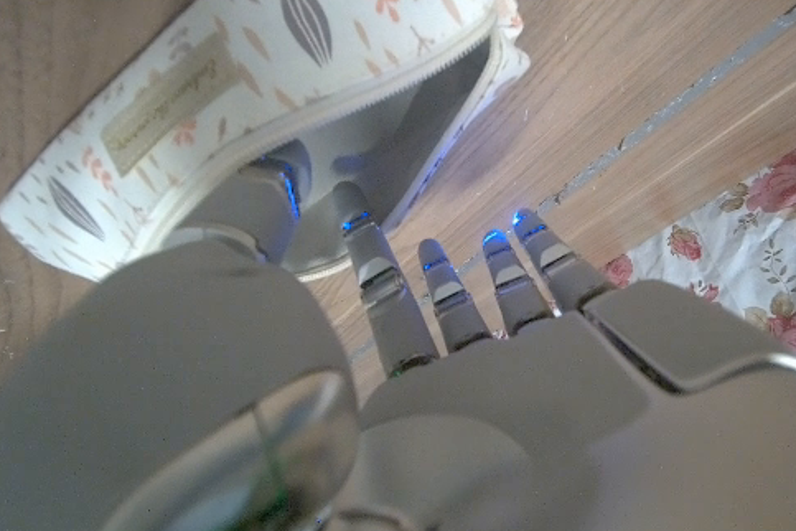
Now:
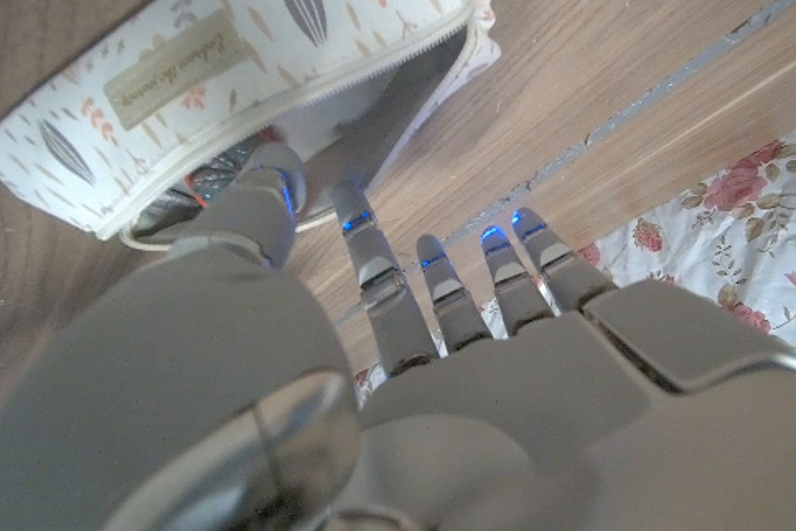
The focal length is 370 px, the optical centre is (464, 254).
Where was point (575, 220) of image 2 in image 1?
[606, 231]
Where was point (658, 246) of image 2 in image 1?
[697, 254]
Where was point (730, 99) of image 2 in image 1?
[779, 90]
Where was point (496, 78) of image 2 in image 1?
[524, 83]
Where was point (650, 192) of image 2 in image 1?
[686, 196]
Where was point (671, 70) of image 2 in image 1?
[716, 61]
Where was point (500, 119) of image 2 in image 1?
[527, 128]
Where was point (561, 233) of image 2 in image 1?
[590, 246]
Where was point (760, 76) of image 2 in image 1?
out of view
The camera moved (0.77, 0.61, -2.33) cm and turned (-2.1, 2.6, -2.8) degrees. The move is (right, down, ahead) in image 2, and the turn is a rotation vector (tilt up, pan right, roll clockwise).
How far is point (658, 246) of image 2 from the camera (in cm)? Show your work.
Same point in image 1: (697, 254)
Lens distortion: small
Corrected for the turn = (697, 254) rotated by (2.1, -2.6, 2.8) degrees = (674, 251)
Disparity in x = 674 − 658 = 16 px
Pixels from centre = 674 − 464 = 210 px
Depth = (focal length × move right − pixels from centre × move ahead) / disparity = (370 × 0.77 − 210 × (-2.33)) / 16 = (284.9 − (-489.3)) / 16 = 774.2 / 16 = 48.4 cm
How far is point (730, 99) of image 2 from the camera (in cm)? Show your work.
Same point in image 1: (779, 90)
Lens distortion: small, but non-square pixels can throw off triangulation
Depth ≈ 31.4 cm
